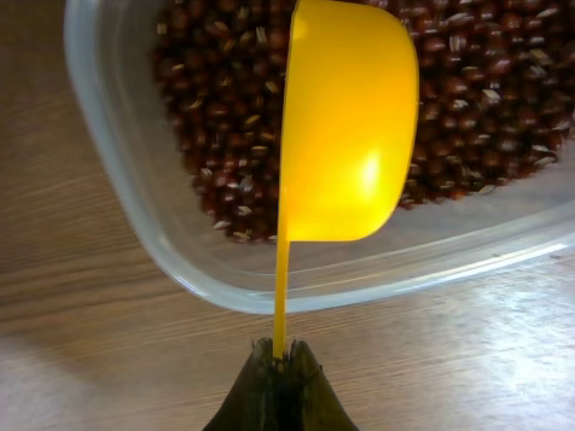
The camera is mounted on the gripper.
[INFO] distant one of point (331, 53), point (39, 240): Point (39, 240).
[INFO] shallower of point (485, 38) and point (555, 344): Point (485, 38).
[INFO] point (485, 199) or point (259, 169) nearer camera: Point (259, 169).
[INFO] point (244, 18) camera range: 12.0 cm.
[INFO] distance between point (259, 169) and point (555, 344): 18.2 cm.
